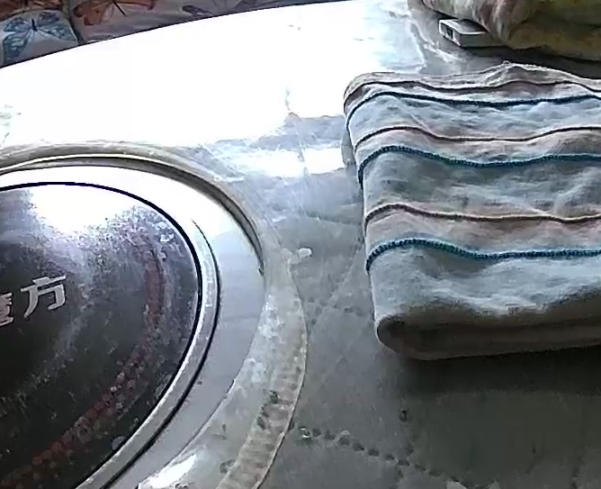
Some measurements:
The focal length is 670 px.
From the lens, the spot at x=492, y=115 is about 33 cm away.
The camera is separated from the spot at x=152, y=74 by 47 cm.
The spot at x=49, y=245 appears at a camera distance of 31 cm.
